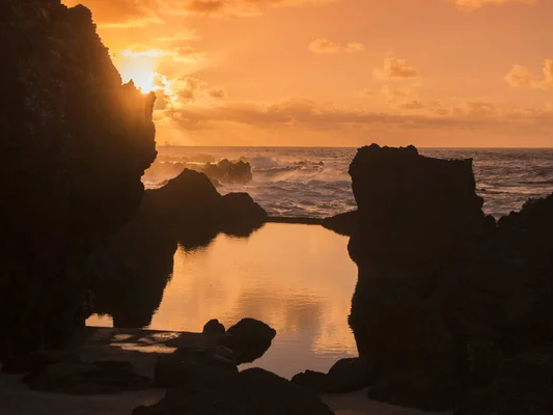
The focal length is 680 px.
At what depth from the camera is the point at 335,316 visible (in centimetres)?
2236

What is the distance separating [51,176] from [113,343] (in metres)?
5.21

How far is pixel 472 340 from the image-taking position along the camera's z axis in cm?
1311

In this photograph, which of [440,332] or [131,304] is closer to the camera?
[440,332]

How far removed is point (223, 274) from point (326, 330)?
32.2 ft

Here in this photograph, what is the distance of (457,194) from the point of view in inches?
1281

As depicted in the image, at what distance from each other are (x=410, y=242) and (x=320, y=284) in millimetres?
6895

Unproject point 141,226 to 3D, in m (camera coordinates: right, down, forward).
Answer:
(-6.85, 0.98, 34.38)

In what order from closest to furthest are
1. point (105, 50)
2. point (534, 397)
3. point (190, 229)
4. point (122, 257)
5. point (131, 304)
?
point (534, 397) < point (105, 50) < point (131, 304) < point (122, 257) < point (190, 229)

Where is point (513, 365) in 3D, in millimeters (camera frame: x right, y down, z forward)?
(3689, 2468, 10495)

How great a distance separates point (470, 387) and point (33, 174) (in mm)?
11748

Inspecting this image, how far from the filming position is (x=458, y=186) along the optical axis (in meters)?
32.7

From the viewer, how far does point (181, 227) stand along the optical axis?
48.8 meters

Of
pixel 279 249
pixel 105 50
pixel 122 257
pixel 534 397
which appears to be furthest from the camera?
pixel 279 249

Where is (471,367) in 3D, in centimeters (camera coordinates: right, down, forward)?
(380, 313, 1313)

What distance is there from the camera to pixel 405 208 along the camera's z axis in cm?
3338

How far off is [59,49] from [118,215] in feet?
17.8

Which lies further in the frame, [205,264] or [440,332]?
[205,264]

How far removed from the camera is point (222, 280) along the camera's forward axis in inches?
1109

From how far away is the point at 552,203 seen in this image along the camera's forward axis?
1355cm

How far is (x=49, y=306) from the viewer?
61.5 ft

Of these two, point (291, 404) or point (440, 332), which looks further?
point (440, 332)

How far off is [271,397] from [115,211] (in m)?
12.0
